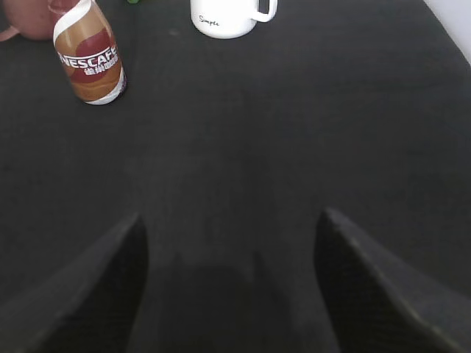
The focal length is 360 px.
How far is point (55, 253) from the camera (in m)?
0.268
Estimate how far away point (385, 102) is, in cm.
35.0
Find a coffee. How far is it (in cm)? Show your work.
Pixel: (90, 57)
Edges: (62, 65), (114, 40)
Apparent span = √((114 - 62)² + (65 - 40)²) = 58 px
Physical span ≈ 4.8 cm
Distance from the camera = focal length · physical span / apparent span = 360 · 4.8 / 58 = 29.8 cm
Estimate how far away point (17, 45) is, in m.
0.415
